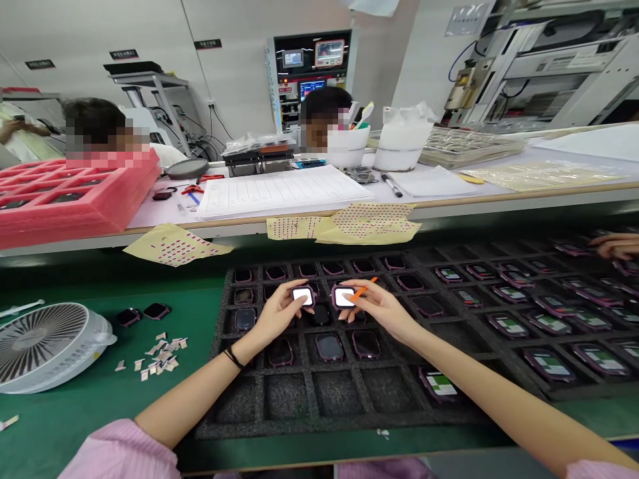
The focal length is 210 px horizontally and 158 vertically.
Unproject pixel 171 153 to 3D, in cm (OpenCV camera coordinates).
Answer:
(-70.4, -55.2, 90.2)

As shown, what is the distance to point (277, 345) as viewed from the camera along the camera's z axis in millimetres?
388

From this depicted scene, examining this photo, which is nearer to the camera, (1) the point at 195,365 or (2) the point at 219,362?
(2) the point at 219,362

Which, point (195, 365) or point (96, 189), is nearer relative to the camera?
point (96, 189)

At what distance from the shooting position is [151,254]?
13.55 inches

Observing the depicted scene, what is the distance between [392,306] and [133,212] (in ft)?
1.57

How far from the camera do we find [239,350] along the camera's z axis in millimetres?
278

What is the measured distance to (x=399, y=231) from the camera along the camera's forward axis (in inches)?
16.87

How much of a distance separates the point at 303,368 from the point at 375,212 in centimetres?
33.7

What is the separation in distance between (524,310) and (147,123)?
258.3 centimetres

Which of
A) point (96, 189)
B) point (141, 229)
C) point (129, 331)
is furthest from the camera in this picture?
point (129, 331)

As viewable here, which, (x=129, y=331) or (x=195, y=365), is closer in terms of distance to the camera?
(x=195, y=365)

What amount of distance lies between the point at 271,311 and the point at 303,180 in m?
0.34

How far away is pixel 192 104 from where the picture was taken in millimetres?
2189

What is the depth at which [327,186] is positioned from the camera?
42.0 cm

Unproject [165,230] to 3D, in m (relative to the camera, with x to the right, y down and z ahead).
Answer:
(-0.253, -0.020, 0.309)

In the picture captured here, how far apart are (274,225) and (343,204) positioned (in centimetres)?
11.9

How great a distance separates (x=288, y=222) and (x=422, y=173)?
1.045 feet

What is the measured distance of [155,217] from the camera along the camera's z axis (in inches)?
12.53

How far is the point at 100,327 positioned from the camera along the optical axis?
0.33 metres

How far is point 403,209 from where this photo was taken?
38.4 centimetres

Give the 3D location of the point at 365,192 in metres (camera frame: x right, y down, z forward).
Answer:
(0.077, -0.110, 0.398)

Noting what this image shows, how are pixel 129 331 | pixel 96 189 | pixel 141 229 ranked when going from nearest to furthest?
pixel 96 189, pixel 141 229, pixel 129 331
